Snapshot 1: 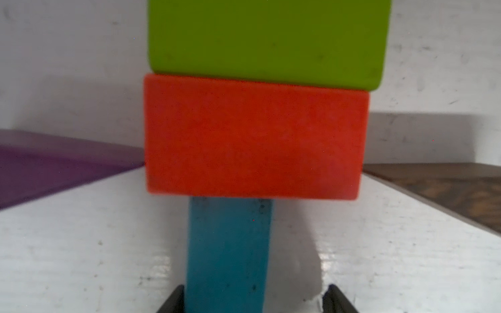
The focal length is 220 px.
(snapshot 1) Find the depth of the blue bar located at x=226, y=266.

roughly 78 mm

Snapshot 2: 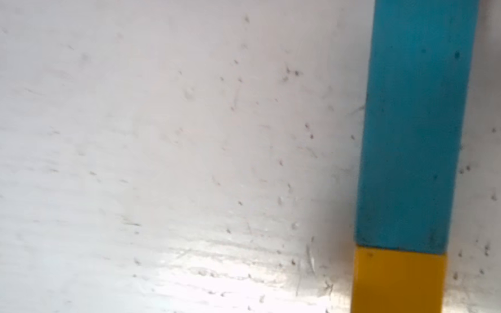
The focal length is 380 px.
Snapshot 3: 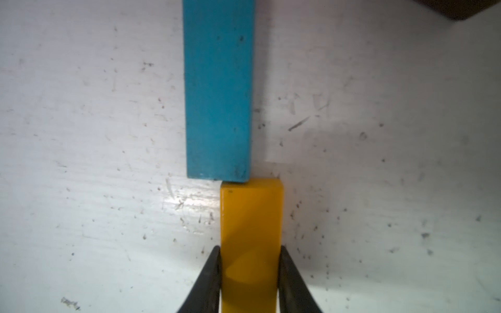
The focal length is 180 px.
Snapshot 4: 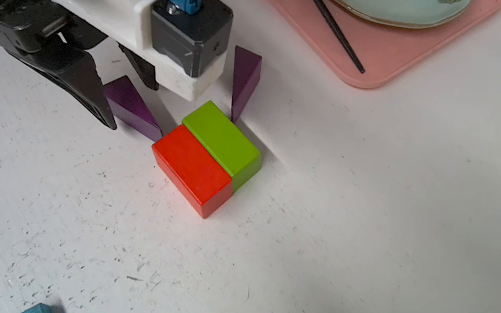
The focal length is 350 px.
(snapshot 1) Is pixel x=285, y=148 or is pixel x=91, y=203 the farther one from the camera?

pixel x=91, y=203

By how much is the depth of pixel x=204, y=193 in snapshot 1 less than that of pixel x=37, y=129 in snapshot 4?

237 mm

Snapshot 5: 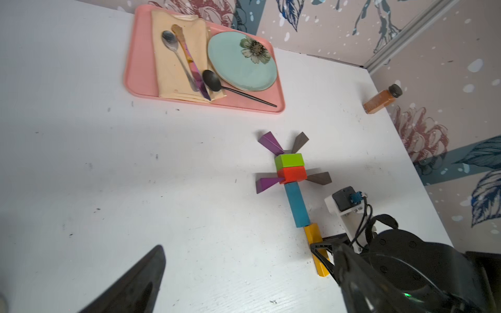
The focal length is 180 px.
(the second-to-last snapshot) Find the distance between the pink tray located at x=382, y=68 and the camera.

roughly 346 mm

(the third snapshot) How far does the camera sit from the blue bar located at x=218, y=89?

roughly 76 mm

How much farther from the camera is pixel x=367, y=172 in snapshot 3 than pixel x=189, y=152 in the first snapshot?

30 mm

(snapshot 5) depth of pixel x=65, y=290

roughly 231 mm

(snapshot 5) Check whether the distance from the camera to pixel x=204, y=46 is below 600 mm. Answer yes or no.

yes

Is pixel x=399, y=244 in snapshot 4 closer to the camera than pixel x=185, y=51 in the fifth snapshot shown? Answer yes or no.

yes

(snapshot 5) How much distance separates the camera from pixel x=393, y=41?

roughly 703 mm

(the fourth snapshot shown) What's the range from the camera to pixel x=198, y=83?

roughly 192 mm

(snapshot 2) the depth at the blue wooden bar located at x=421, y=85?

roughly 104 mm

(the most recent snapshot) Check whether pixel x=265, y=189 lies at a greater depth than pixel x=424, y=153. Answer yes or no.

no

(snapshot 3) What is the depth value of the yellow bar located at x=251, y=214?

roughly 80 mm

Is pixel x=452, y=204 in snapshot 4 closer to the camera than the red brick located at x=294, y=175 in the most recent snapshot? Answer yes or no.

yes

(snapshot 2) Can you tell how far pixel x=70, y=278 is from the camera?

roughly 164 mm

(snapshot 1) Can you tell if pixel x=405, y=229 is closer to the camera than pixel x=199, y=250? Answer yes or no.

no

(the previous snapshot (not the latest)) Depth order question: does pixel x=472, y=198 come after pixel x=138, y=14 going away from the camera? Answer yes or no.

yes

